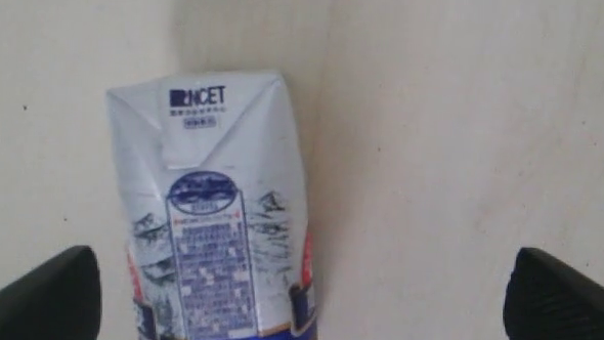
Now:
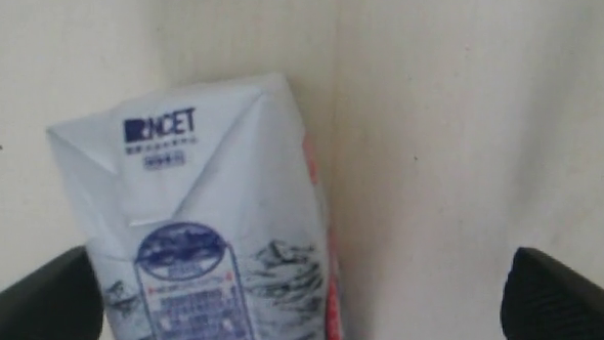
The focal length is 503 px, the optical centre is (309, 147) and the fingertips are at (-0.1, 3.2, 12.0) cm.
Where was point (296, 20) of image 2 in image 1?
[296, 29]
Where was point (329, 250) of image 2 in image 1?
[307, 209]
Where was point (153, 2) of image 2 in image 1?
[177, 1]
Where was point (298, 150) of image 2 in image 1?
[294, 127]
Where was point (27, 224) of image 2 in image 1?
[38, 178]
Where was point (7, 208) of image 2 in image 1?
[23, 162]
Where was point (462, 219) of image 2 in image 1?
[410, 200]
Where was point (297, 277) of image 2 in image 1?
[286, 221]
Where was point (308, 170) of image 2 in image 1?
[299, 144]
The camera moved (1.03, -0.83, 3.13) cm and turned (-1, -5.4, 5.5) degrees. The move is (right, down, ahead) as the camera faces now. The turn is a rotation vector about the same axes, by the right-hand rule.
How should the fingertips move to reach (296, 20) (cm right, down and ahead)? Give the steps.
Match in image 1: (296, 29)
Lens distortion: small
Corrected for the turn = (296, 29) rotated by (1, 5.4, -5.5) degrees = (332, 19)
Parallax in x = 332 − 296 = 36 px
Pixels from centre = 332 − 309 = 23 px
Depth = (focal length × move right − pixels from centre × move ahead) ÷ parallax = (503 × 1.03 − 23 × 3.13) ÷ 36 = (518.09 − 71.99) ÷ 36 = 446.1 ÷ 36 = 12.4 cm
Right of the camera = (x − centre x) × depth ÷ focal length = (296 − 309) × 12.4 ÷ 503 = -0.3 cm
Down from the camera = (y − centre y) × depth ÷ focal length = (20 − 147) × 12.4 ÷ 503 = -3.1 cm
From the fingertips = (right, down, depth) − fingertips = (-0.3, -3.1, 12.4) − (-0.1, 3.2, 12.0) = (-0.2, -6.3, 0.4) cm
Between the fingers? no
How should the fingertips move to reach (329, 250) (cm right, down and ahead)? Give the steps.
Match in image 1: (307, 209)
Lens distortion: small
Corrected for the turn = (307, 209) rotated by (1, 5.4, -5.5) degrees = (360, 198)
Parallax in y = 198 − 250 = -52 px
Pixels from centre = 198 − 147 = 51 px
Depth = (focal length × move down − pixels from centre × move ahead) ÷ parallax = (503 × (-0.83) − 51 × 3.13) ÷ (-52) = (-417.49 − 159.63) ÷ (-52) = -577.12 ÷ (-52) = 11.1 cm
Right of the camera = (x − centre x) × depth ÷ focal length = (329 − 309) × 11.1 ÷ 503 = 0.4 cm
Down from the camera = (y − centre y) × depth ÷ focal length = (250 − 147) × 11.1 ÷ 503 = 2.3 cm
From the fingertips = (right, down, depth) − fingertips = (0.4, 2.3, 11.1) − (-0.1, 3.2, 12.0) = (0.5, -0.9, -0.9) cm
Between the fingers? maybe
